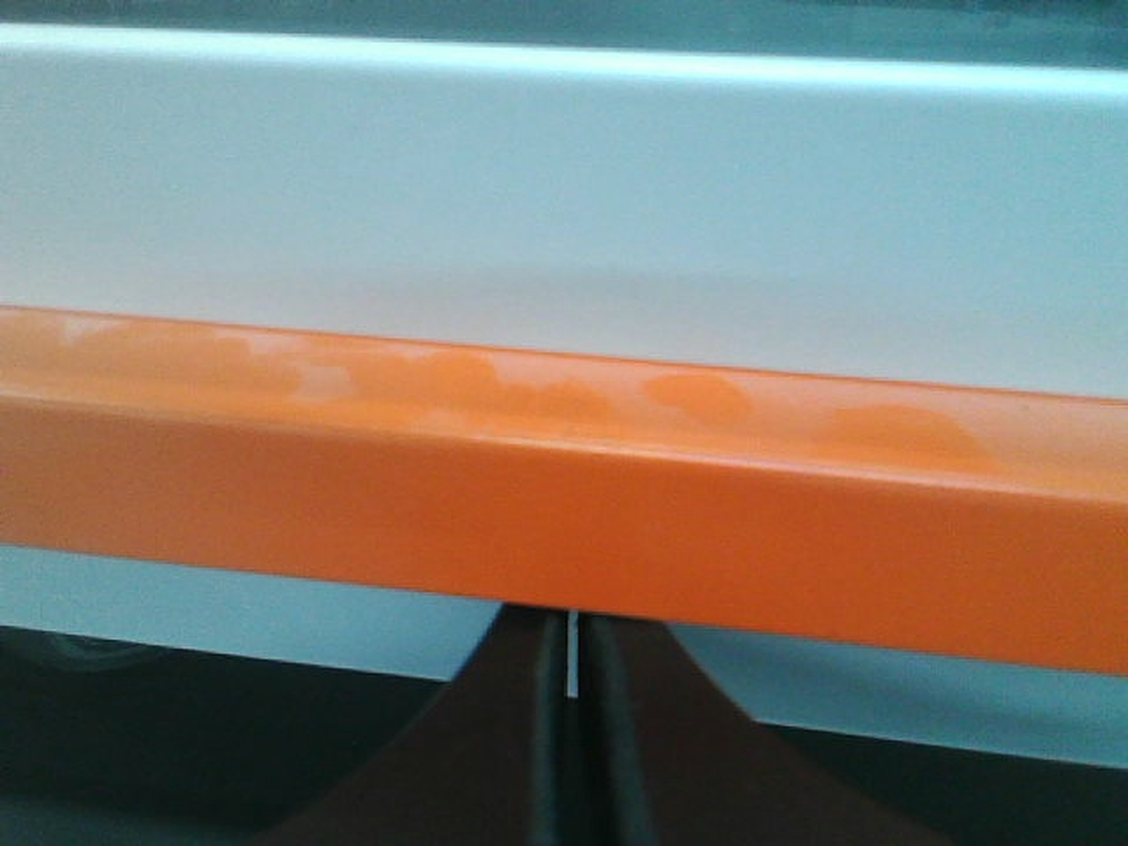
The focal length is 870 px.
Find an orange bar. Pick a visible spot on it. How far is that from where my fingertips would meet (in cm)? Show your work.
Where the fingertips would meet: pixel (567, 613), depth ≈ 12.0 cm
Orange bar: pixel (929, 519), depth ≈ 8.6 cm
Forward = object depth − fingertip depth = 8.6 − 12.0 = -3.4 cm
Right of the fingertips ≈ 3.5 cm
Down from the fingertips ≈ -1.8 cm
Total distance = √(forward² + right² + down²) = √((-3.4)² + 3.5² + (-1.8)²) = 5.2 cm
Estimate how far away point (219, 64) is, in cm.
9.6
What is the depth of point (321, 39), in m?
0.095
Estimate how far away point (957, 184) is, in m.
0.089
